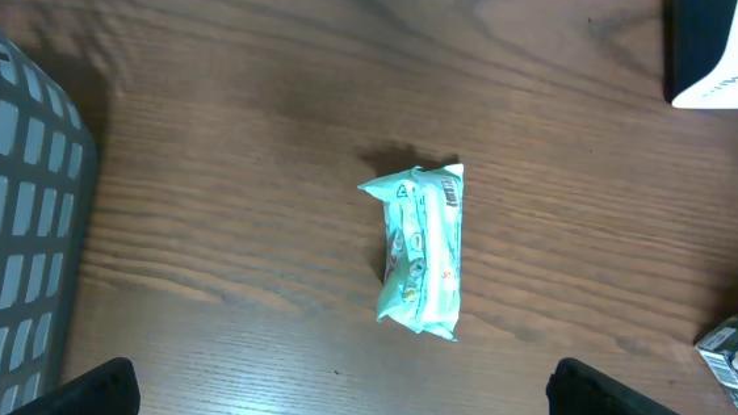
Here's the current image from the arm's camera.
The distance separating the grey lattice basket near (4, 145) from the fingertips is 189 mm.
The lateral move that lines the hand up with the pale teal foil packet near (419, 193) is 53 mm to the right.
Projected onto the approach axis, the distance from the fingertips to the pale teal foil packet comes to 195 mm.
